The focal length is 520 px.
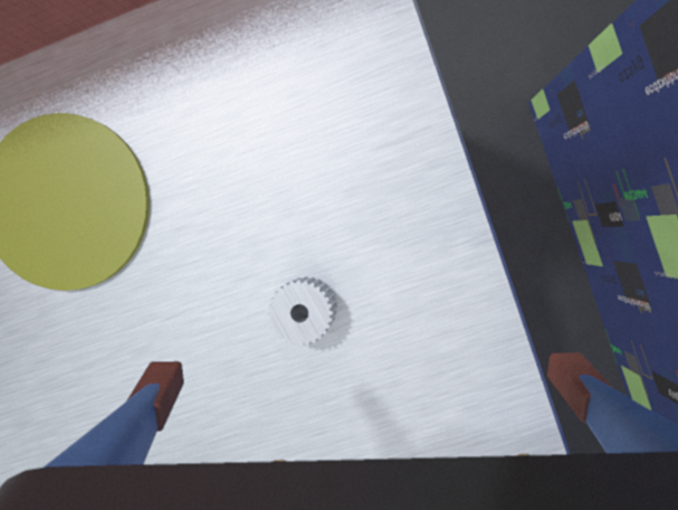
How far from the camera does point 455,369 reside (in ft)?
0.82

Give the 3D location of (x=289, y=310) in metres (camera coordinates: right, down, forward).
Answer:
(-0.022, 0.025, 0.236)

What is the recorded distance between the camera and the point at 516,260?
1.07 meters

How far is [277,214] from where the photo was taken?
0.26m

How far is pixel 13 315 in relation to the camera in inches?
10.75

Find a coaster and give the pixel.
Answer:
(64,201)

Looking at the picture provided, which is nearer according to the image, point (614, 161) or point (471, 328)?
point (471, 328)

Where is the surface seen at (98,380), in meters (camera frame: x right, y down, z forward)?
(-0.124, 0.065, 0.270)

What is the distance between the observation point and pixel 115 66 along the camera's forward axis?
0.26 metres

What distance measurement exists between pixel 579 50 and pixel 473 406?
100.7 centimetres

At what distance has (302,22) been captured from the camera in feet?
0.83

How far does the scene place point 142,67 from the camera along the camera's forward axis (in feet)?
0.85

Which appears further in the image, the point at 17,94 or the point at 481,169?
the point at 481,169

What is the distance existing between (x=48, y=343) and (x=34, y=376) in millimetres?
19

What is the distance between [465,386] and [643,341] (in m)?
0.79

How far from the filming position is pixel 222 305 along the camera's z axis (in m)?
0.26

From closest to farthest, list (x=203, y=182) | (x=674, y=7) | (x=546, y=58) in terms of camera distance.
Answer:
(x=203, y=182)
(x=674, y=7)
(x=546, y=58)

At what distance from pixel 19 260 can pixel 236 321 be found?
0.382ft

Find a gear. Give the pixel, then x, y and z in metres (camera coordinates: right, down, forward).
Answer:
[294,318], at (-0.020, 0.029, 0.240)
